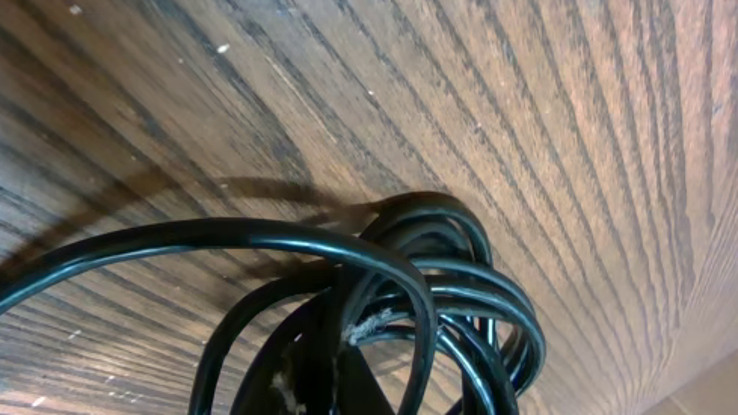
(1) Work out which of the surface at column 578, row 279 and the surface at column 356, row 242 is closer to the camera.
A: the surface at column 356, row 242
B: the surface at column 578, row 279
Solution: A
(2) In terms of depth, which comes first from the camera: the surface at column 436, row 394 or the surface at column 572, row 153?
A: the surface at column 572, row 153
B: the surface at column 436, row 394
Solution: A
(3) distance camera the surface at column 563, row 38
A: 4.1 inches
B: 6.7 inches
Solution: A
